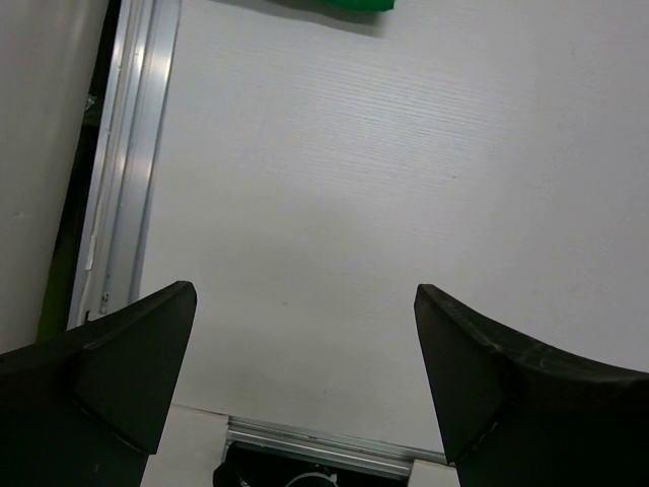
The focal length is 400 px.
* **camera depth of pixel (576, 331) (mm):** 418
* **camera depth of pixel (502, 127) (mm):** 401
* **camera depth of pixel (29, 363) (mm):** 73
